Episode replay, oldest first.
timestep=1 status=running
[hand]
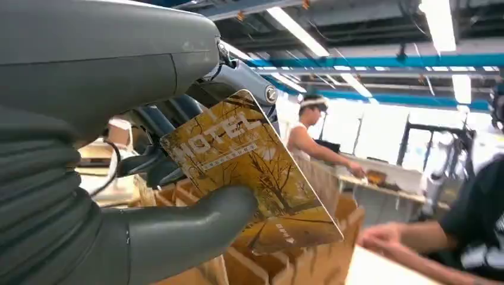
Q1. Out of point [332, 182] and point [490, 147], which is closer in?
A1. point [332, 182]

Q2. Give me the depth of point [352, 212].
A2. 0.247 meters

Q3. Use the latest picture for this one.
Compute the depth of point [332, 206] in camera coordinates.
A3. 0.225 meters

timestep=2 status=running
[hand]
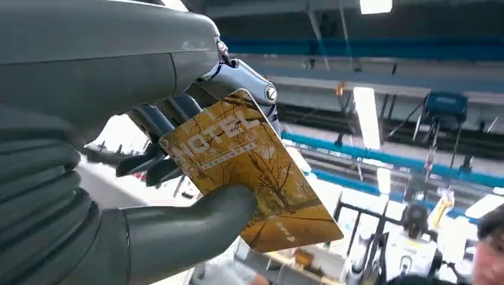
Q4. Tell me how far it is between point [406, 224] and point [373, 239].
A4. 0.230 meters

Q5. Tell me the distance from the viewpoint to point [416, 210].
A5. 1.611 meters

